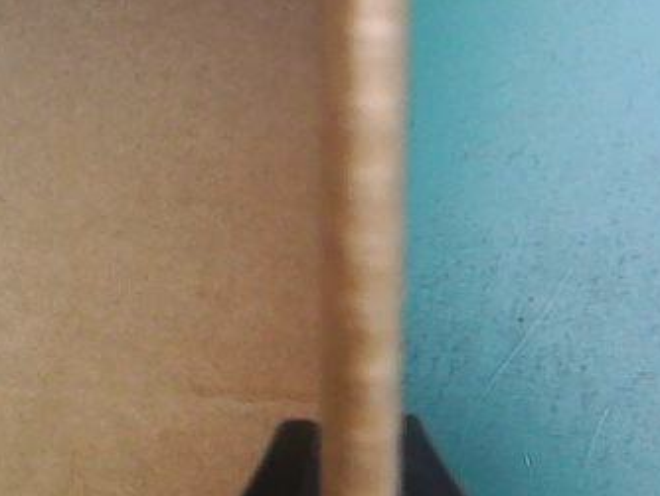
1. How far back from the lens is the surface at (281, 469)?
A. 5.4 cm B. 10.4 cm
B
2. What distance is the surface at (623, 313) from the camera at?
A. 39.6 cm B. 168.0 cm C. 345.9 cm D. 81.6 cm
A
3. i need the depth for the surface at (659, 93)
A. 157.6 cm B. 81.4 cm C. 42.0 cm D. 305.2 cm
C
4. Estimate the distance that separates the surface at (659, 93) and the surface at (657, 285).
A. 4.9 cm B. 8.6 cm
B
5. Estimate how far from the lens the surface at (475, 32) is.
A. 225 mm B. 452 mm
B
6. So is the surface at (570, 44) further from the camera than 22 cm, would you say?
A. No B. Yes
B
